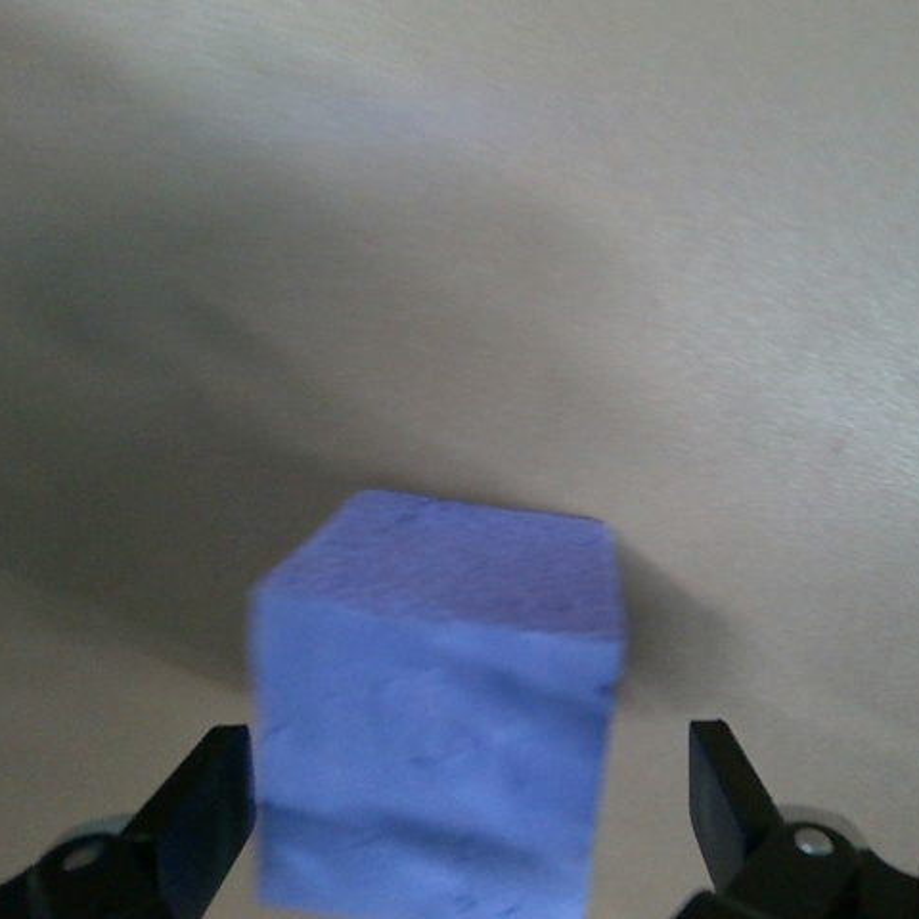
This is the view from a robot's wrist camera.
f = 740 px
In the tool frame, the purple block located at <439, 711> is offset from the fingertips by 0.2 cm to the left, 2.7 cm up and 4.7 cm back.
